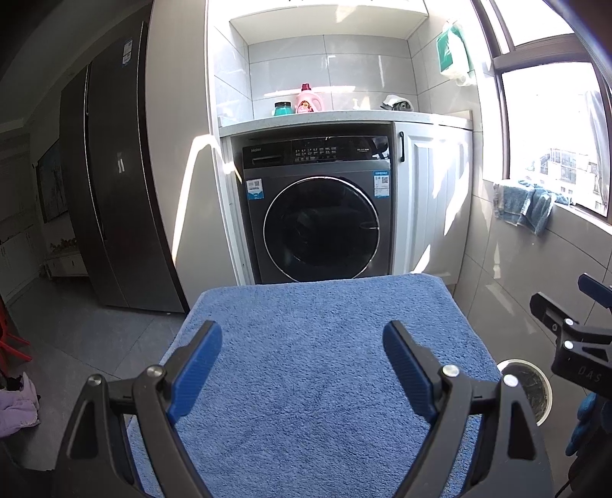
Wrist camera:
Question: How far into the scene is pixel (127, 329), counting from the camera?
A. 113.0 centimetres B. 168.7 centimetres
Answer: A.

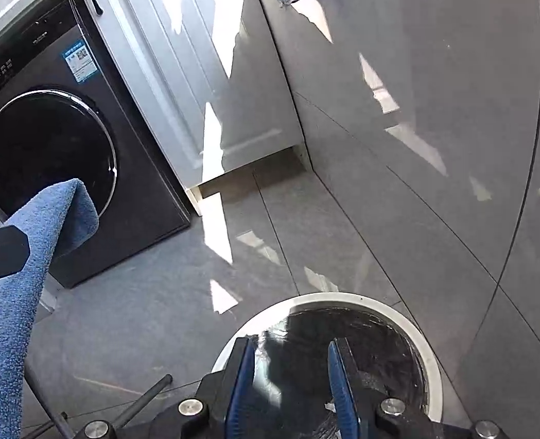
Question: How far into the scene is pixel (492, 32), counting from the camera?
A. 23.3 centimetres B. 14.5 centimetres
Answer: B.

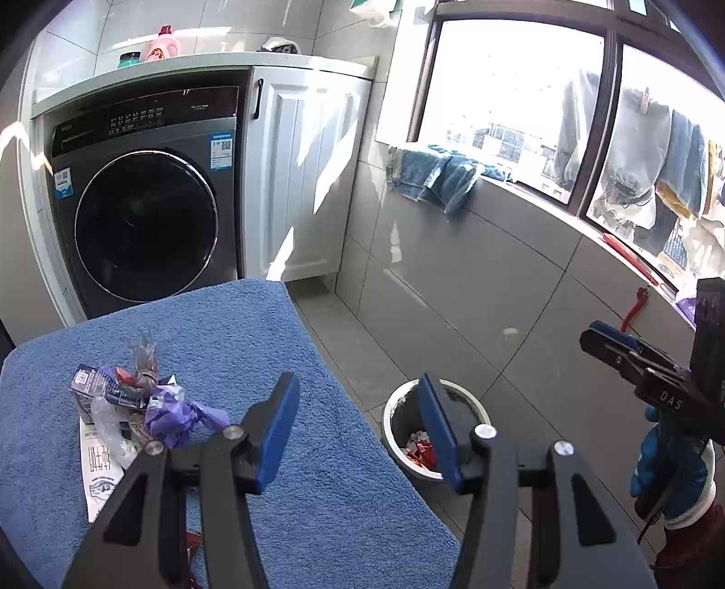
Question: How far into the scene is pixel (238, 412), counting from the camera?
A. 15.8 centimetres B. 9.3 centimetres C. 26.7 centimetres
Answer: C.

